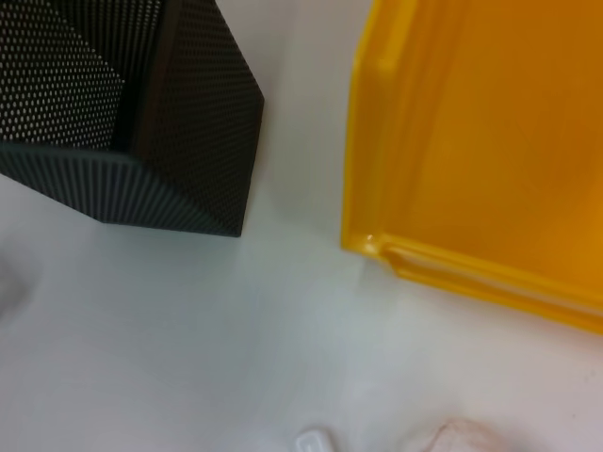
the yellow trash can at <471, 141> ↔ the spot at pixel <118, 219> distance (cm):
16.6
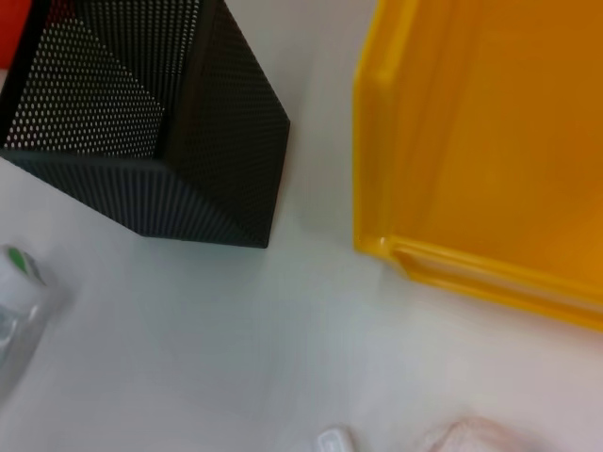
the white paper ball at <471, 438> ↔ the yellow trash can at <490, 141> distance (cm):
13.6
